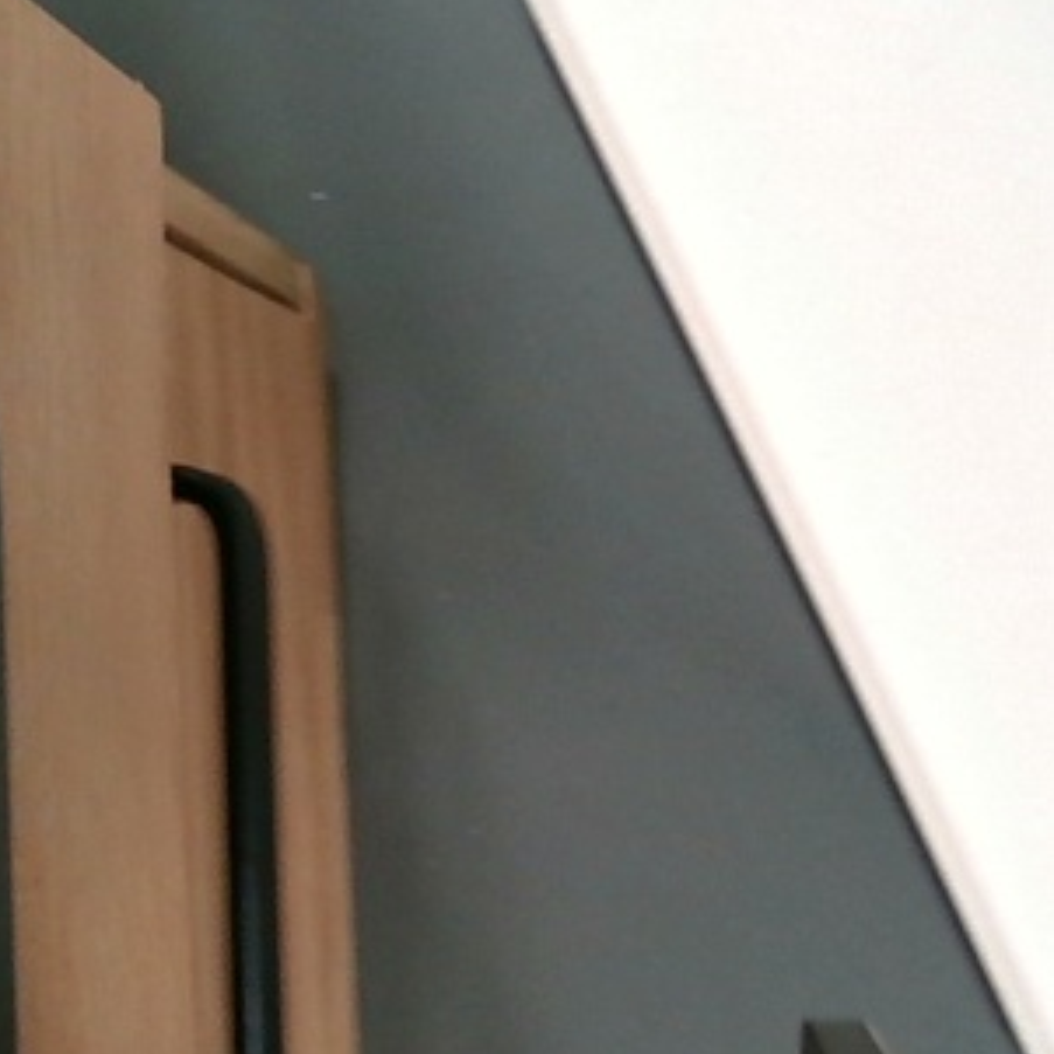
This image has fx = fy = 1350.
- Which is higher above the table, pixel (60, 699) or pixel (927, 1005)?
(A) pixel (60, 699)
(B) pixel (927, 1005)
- (A) pixel (60, 699)
